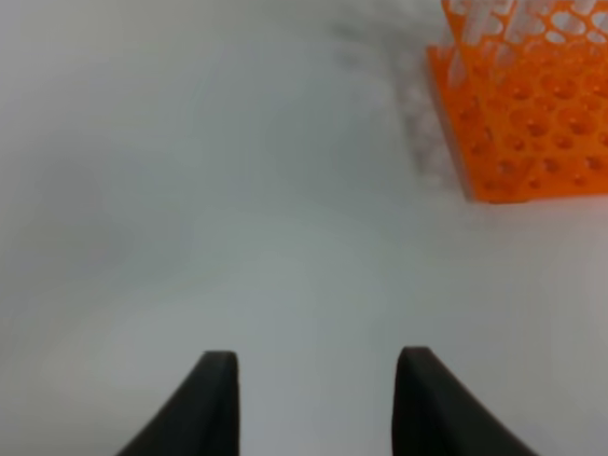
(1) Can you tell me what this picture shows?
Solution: A robot gripper's two dark fingers point over a plain pale grey surface, with part of an orange plastic object full of round holes in the upper right corner.
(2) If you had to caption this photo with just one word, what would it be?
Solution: Gripper
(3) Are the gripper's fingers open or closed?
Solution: The fingers are open, with a clear gap between them.
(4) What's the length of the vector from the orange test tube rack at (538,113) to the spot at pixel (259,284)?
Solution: Approximately 246 millimetres
